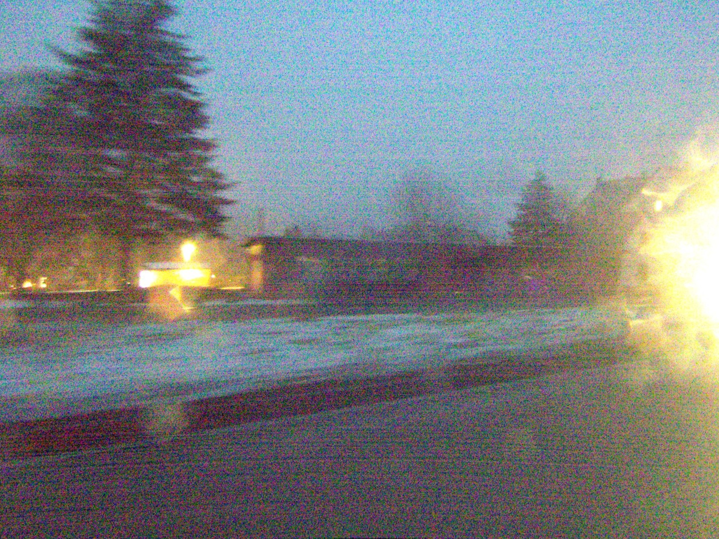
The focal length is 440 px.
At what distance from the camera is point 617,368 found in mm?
7214

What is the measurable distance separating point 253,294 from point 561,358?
2531cm

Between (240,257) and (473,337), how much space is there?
204 feet

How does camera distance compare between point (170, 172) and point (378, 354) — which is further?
point (170, 172)

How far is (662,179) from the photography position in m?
53.1

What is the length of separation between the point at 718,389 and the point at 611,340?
310 centimetres

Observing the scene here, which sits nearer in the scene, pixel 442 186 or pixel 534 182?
pixel 442 186

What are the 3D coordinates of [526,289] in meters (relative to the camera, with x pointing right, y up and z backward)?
(15.09, -1.68, -39.34)

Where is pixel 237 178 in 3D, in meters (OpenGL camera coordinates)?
(-7.45, 5.34, -27.47)

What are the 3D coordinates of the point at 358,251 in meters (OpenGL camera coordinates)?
(-0.07, 1.29, -33.57)

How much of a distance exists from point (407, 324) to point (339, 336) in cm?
391

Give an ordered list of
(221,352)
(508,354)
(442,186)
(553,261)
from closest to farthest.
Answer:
(508,354) < (221,352) < (442,186) < (553,261)

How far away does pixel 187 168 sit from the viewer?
2679 cm

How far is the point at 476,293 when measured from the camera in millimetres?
39966

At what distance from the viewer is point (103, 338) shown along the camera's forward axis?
32.0 ft

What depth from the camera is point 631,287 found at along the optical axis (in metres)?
44.1

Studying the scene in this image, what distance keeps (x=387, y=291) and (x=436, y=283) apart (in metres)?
4.52

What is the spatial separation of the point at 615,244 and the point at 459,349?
43092mm

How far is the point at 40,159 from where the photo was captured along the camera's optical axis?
26925 millimetres

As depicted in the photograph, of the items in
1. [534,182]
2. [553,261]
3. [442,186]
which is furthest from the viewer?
[534,182]

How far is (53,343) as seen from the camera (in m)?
9.19

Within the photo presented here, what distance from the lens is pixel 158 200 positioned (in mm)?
30397
